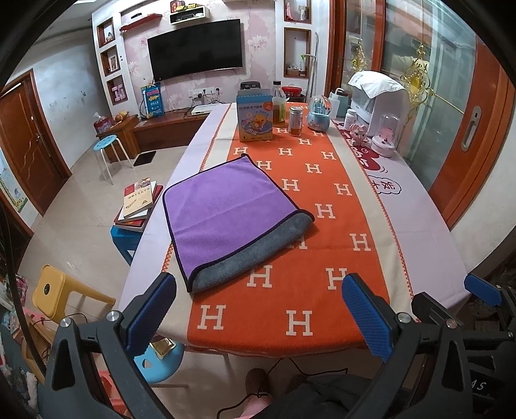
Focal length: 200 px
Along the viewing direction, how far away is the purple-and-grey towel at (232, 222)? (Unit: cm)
43.8
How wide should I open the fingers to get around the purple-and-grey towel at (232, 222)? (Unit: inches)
11.5
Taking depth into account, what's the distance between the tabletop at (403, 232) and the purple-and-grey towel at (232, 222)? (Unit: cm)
43.2
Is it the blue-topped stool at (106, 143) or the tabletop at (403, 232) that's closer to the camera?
tabletop
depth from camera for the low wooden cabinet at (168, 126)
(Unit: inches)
77.5
